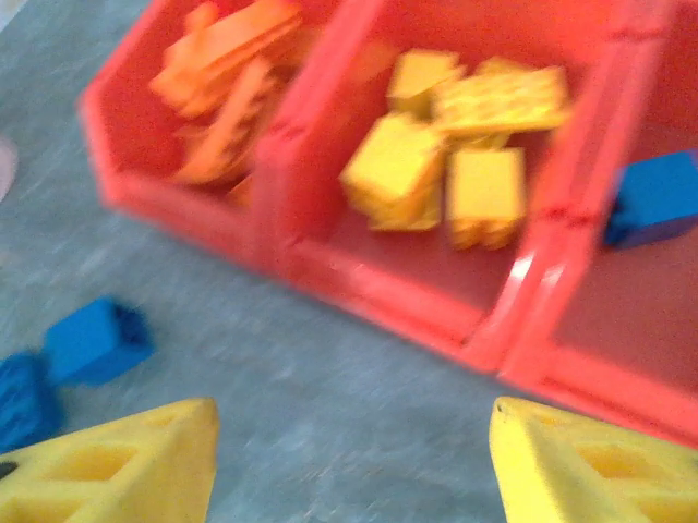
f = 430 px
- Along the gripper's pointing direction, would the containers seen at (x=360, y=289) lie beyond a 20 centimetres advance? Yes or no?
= No
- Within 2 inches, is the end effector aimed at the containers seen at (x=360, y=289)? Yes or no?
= Yes
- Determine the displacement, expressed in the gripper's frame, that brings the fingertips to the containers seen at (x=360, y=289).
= 0.3 centimetres right; 2.9 centimetres down; 10.6 centimetres forward
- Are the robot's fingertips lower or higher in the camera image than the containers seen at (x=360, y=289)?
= Lower
